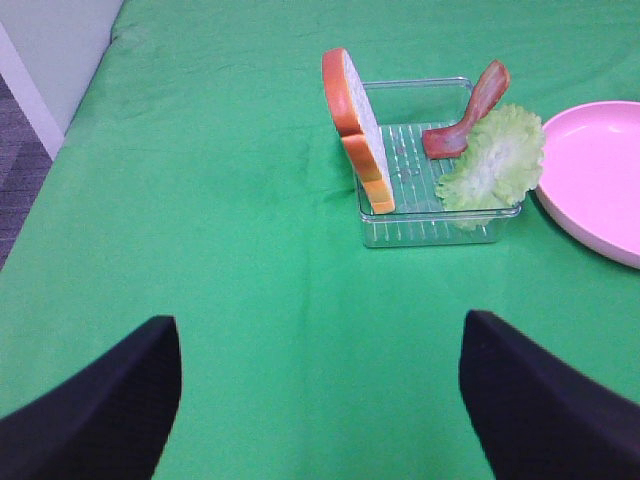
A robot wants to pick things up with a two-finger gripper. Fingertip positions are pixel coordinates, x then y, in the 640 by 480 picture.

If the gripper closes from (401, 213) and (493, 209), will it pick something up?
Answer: No

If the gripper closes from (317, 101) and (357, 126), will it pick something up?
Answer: No

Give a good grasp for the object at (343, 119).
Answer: [[433, 179], [463, 247]]

